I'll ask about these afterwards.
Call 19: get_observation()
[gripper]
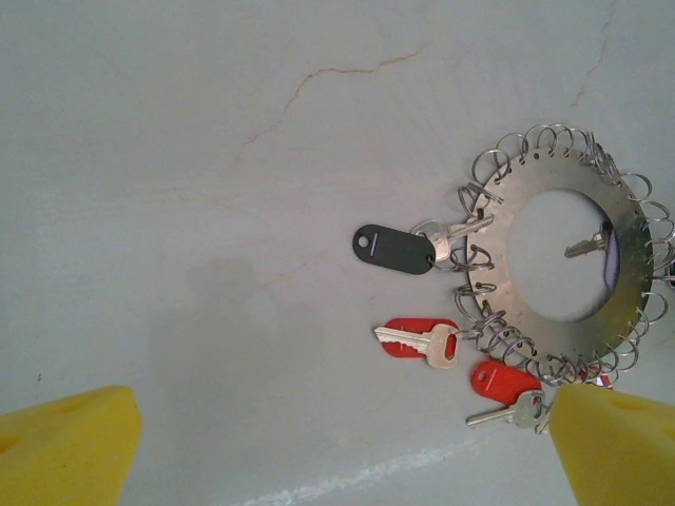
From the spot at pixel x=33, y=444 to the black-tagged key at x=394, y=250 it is 190 mm.
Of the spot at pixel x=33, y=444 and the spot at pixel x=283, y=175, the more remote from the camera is the spot at pixel x=283, y=175.
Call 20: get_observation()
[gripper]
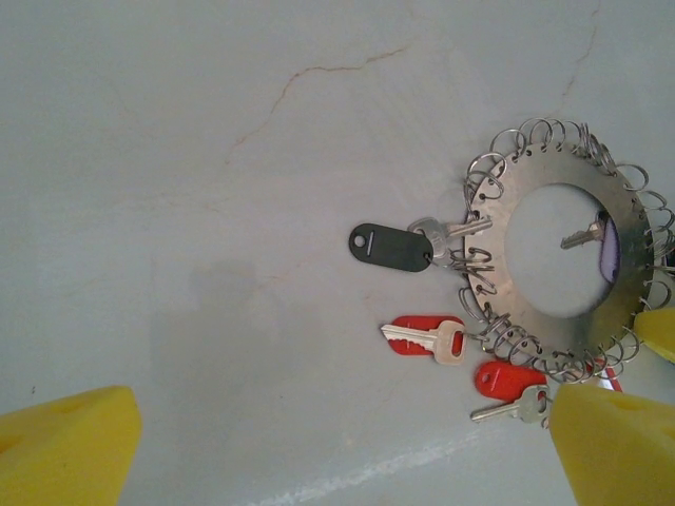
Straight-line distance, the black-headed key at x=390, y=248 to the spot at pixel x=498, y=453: 139 mm.
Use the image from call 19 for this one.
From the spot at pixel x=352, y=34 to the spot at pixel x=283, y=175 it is 94 mm.
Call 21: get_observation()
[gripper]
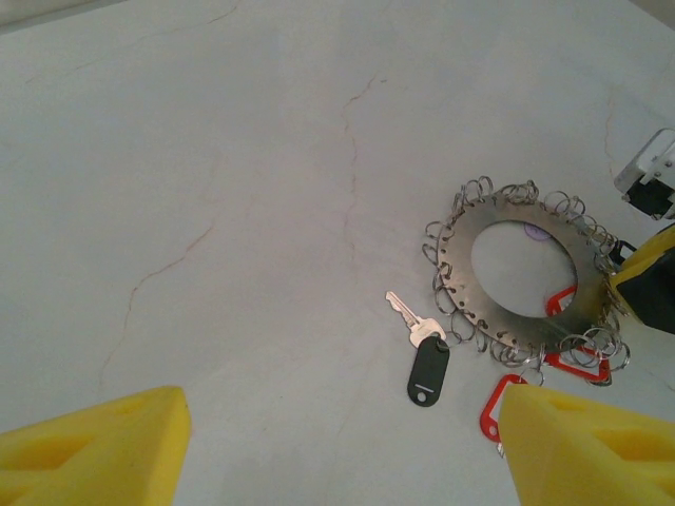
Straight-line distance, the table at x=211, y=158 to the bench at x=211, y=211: 52 mm.
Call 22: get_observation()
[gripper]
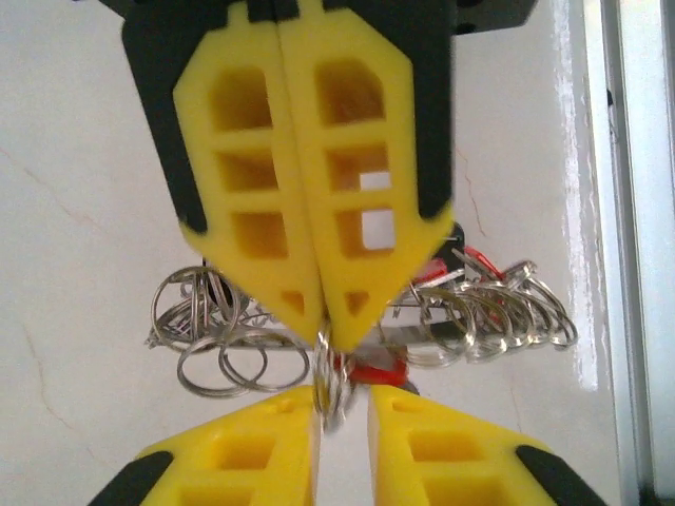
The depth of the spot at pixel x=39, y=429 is 333 mm.
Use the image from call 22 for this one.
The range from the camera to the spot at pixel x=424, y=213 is 70 mm.
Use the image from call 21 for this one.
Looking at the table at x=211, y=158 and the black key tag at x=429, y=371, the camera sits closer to the black key tag.
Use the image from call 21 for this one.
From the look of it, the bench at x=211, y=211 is 317 mm from the camera.
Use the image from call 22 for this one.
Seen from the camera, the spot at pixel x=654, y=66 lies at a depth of 228 mm.
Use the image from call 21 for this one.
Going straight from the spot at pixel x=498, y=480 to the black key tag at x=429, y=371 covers 76 mm.
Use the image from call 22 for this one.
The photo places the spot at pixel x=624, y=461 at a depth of 244 mm.
